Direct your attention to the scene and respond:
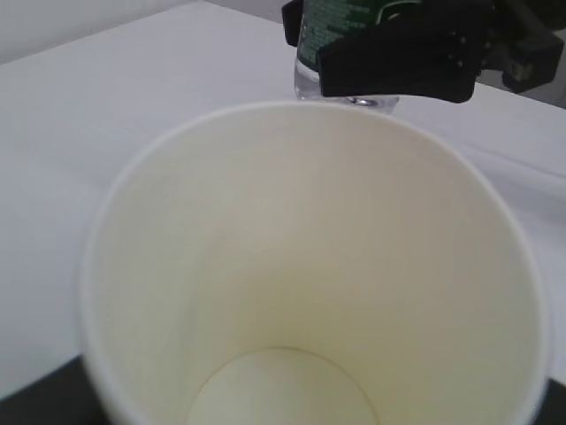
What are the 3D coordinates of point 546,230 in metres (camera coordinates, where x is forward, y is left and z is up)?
(0.352, -0.212, -0.026)

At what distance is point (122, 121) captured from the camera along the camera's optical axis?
382mm

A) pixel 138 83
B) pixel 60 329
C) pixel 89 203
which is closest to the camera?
pixel 60 329

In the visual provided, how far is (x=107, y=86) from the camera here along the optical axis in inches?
16.71

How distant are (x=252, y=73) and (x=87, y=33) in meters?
0.204

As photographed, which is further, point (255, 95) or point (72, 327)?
point (255, 95)

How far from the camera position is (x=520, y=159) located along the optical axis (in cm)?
43.8

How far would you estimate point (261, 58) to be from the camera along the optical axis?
21.15 inches

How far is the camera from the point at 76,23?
500 mm

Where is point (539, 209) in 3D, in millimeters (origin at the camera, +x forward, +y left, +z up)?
(374, -218, -10)

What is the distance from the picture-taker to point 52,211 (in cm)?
28.8

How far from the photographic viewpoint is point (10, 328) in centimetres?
22.2

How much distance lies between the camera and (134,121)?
0.384 m

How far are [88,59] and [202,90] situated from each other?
0.417ft

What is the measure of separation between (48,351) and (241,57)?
1.325 feet

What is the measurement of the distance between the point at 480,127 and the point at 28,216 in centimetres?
44.1

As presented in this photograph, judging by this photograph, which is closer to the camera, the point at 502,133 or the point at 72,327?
the point at 72,327

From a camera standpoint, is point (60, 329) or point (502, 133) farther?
point (502, 133)

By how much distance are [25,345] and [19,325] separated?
0.013 meters

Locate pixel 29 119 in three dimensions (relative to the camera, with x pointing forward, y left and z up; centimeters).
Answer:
(36.4, 21.0, 6.5)

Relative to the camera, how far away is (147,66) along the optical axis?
47.1 centimetres

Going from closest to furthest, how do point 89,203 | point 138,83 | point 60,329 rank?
1. point 60,329
2. point 89,203
3. point 138,83

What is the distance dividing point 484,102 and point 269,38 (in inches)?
11.43
